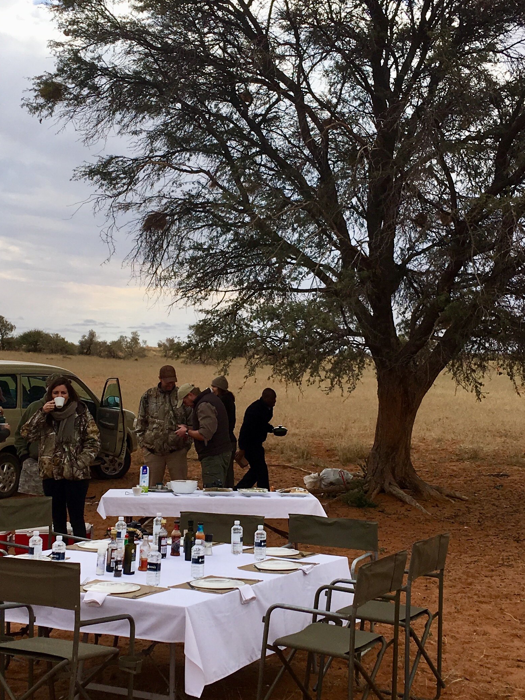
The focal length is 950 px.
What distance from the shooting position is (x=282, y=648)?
6.05 meters

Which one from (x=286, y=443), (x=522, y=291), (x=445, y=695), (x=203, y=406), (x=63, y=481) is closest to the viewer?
(x=445, y=695)

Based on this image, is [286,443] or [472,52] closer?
[472,52]

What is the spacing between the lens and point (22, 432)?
847 centimetres

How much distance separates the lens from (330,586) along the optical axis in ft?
17.6

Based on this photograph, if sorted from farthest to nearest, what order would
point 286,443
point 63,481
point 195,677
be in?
point 286,443
point 63,481
point 195,677

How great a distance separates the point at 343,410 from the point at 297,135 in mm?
16829

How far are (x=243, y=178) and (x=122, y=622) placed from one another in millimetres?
8950

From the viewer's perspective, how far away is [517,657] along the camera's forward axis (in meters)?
6.65

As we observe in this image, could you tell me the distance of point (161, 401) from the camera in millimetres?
10104

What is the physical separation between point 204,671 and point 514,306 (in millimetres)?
8914

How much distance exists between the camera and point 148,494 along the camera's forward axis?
8566 millimetres

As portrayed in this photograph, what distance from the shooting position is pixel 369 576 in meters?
4.79

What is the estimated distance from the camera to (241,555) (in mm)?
6122

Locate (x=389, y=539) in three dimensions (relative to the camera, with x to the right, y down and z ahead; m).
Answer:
(1.48, 2.20, 11.05)

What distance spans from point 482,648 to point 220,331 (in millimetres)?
6775

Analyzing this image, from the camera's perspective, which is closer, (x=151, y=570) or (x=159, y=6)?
(x=151, y=570)

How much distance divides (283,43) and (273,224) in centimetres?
295

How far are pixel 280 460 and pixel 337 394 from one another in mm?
18623

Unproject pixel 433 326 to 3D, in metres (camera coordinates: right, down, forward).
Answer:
(2.22, -0.31, 12.35)

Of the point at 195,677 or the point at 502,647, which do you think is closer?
the point at 195,677

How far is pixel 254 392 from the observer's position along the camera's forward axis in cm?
3552

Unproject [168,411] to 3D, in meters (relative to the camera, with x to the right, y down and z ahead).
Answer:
(-1.01, 0.66, 10.10)
